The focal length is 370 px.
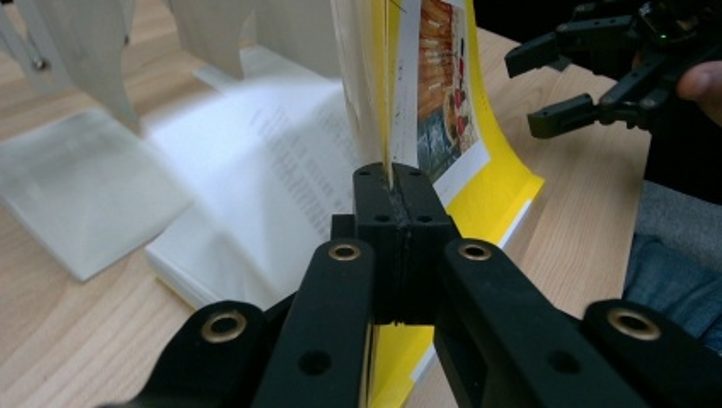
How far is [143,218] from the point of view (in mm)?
223

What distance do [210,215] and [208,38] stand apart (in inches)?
6.18

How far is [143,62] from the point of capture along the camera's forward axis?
0.334 metres

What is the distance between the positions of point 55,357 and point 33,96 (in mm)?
224

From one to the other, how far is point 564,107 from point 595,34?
0.255 ft

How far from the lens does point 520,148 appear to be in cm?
32.6

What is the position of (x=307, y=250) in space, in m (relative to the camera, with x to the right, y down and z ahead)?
(-0.033, 0.028, 0.225)

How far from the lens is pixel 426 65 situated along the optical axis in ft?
0.603

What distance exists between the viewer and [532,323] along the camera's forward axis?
0.188ft

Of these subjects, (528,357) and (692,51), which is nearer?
(528,357)

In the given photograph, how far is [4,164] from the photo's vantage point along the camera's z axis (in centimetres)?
23.5

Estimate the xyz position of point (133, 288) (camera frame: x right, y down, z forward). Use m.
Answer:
(-0.120, 0.044, 0.194)

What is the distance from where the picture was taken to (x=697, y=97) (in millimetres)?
217

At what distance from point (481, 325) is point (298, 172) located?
0.221 metres

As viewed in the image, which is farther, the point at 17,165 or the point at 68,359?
the point at 17,165

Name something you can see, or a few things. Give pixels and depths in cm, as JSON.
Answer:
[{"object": "yellow cover", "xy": [443, 102], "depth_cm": 20.3}, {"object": "white pages", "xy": [273, 170], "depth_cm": 26.5}]

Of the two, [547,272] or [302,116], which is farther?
[302,116]

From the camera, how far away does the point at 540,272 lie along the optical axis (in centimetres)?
23.8
